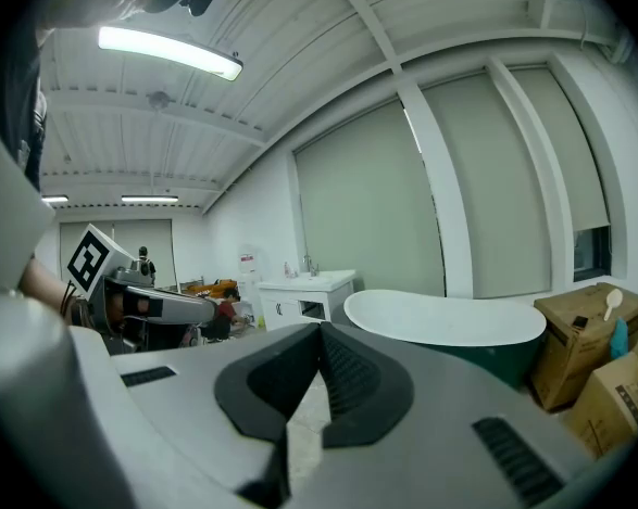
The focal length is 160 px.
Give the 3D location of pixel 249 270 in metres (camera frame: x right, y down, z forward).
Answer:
(-1.107, 0.267, 2.514)

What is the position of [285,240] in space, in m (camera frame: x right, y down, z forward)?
(-0.458, -0.190, 2.196)

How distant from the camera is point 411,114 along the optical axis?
3.493 feet

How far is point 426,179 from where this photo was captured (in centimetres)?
122.1

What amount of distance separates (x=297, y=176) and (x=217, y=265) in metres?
3.257

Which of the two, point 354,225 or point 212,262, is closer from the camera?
point 354,225

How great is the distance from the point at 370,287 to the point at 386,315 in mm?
444

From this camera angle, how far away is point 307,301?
140.0 cm

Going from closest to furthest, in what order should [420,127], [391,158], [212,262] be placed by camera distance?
1. [420,127]
2. [391,158]
3. [212,262]

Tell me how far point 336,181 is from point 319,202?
33.6 centimetres

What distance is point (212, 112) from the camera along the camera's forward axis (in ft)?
4.526

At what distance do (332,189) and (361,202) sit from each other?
0.418m

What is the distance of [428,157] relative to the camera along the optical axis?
1.067 meters

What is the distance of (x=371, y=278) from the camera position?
1.665 meters

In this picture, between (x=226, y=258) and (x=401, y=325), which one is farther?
(x=226, y=258)

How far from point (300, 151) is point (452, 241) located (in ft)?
7.086

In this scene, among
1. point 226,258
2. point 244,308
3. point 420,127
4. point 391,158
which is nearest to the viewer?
point 420,127

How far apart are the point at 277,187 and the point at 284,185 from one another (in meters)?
0.143

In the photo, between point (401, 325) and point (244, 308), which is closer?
point (401, 325)

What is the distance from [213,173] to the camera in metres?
2.735

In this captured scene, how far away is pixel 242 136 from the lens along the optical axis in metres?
1.746

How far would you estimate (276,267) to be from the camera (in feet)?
7.749

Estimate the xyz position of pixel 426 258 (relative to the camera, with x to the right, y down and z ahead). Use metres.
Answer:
(0.965, 0.050, 1.315)
